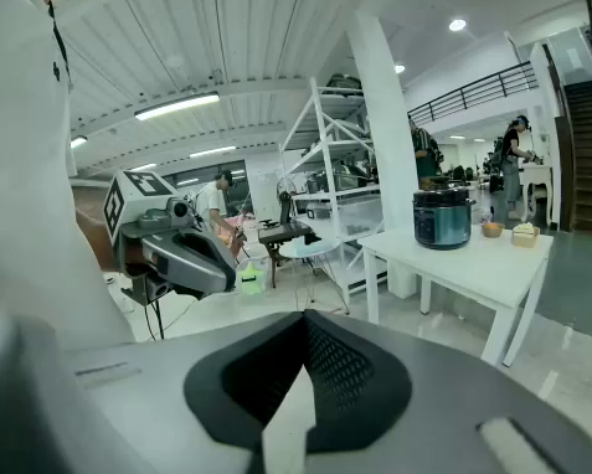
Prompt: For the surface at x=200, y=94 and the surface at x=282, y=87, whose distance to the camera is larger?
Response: surface at x=282, y=87

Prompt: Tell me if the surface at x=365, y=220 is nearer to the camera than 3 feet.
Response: no

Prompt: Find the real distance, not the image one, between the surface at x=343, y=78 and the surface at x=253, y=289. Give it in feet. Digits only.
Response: 7.9

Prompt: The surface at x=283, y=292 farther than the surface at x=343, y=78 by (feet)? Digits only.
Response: 2.8

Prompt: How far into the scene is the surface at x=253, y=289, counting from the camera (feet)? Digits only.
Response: 7.3

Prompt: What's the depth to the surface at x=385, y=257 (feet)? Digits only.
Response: 2.7

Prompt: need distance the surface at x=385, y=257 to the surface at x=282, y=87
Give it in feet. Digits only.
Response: 9.8

